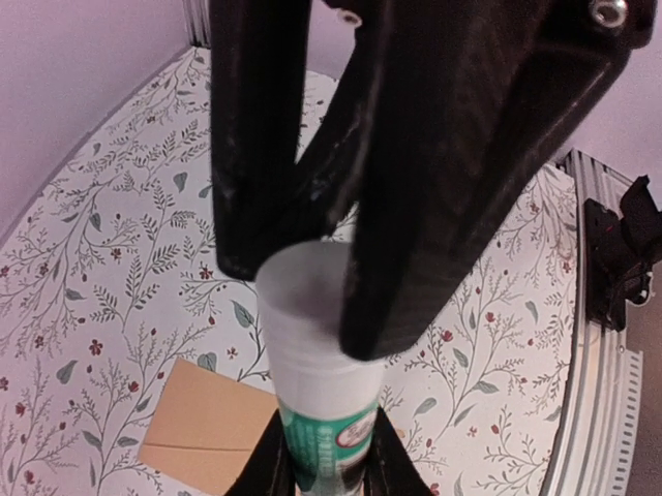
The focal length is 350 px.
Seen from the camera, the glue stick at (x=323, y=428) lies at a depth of 6.0 centimetres.
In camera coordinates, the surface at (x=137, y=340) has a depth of 30.3 centimetres.
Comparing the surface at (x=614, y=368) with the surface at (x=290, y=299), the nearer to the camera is the surface at (x=290, y=299).
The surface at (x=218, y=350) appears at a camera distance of 30.8 centimetres.
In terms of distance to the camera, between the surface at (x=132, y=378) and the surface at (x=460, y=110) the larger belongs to the surface at (x=132, y=378).
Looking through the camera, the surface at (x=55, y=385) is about 26.7 centimetres away.
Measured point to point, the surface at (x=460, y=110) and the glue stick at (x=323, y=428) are 5.9 centimetres apart.
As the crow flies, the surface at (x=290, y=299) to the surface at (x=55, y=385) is 37.9 centimetres.
